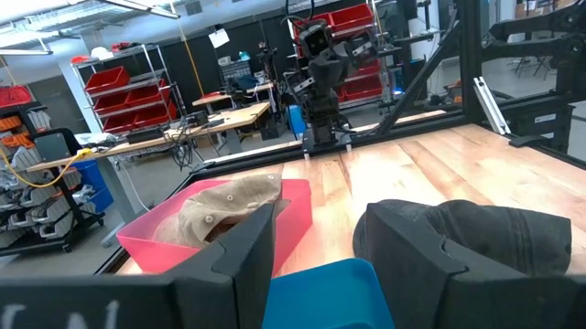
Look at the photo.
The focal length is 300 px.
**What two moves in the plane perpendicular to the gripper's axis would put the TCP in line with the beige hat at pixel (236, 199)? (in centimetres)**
left: 10.0 centimetres and down: 14.4 centimetres

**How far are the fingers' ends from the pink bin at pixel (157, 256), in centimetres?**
37.3 centimetres

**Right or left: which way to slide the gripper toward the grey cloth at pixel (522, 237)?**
right

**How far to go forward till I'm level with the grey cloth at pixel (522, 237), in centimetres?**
13.8 centimetres

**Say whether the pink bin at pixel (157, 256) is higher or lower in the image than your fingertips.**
lower

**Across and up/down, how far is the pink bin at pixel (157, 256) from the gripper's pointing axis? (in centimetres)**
left: 20.1 centimetres and down: 19.9 centimetres

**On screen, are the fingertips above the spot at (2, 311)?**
yes

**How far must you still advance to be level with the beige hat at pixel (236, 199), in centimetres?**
30.9 centimetres

